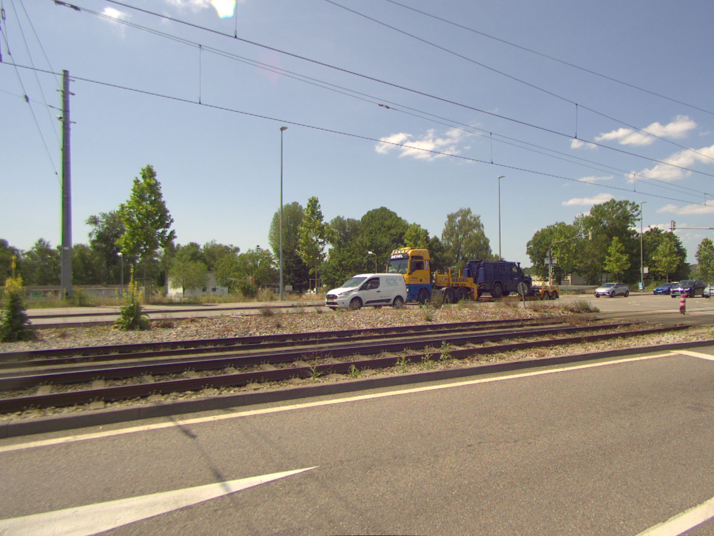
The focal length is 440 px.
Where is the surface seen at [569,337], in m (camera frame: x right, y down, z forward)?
(5.39, 1.68, 10.84)

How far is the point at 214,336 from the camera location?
39.3ft

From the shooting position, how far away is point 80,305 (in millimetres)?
23410

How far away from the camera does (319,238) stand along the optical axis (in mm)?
35664

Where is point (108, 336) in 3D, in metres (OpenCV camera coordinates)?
(-6.18, 1.65, 11.28)

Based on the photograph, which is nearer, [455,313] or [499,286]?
[455,313]

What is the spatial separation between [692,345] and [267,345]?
888cm

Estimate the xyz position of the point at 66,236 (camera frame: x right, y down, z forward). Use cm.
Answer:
(-1569, -160, 2461)

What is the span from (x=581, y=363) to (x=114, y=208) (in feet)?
90.5

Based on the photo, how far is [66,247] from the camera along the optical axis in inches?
969

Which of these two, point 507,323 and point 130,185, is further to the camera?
point 130,185

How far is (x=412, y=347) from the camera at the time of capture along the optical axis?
398 inches

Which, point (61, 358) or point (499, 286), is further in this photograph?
point (499, 286)

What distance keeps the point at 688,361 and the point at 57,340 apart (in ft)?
43.7

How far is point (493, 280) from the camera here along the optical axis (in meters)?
34.8

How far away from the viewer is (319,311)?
1648 cm

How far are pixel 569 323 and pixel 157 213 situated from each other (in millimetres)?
24360

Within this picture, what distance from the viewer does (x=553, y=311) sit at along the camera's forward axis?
18355 millimetres

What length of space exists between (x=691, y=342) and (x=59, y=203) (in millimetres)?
28192

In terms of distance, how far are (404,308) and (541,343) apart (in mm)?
8353

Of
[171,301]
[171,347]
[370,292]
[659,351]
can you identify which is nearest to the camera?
[659,351]

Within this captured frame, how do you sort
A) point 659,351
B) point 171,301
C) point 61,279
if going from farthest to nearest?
1. point 171,301
2. point 61,279
3. point 659,351

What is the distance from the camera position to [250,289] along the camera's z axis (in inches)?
1253
